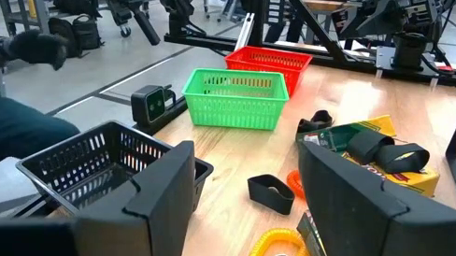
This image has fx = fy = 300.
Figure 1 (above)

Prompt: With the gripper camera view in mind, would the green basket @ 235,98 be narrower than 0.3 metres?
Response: Yes.

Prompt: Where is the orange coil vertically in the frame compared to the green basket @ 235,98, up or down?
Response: Down.

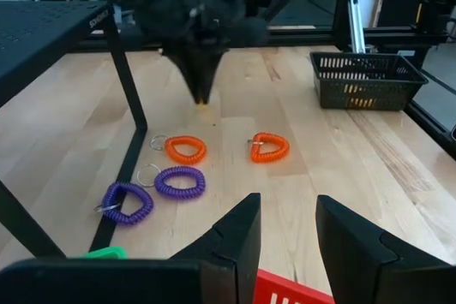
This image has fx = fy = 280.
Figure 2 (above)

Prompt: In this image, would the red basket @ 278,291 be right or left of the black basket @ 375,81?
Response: Left.

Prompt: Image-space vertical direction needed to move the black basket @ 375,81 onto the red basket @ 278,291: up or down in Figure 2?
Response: Down.

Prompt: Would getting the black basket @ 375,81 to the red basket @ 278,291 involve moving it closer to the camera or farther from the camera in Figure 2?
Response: Closer.

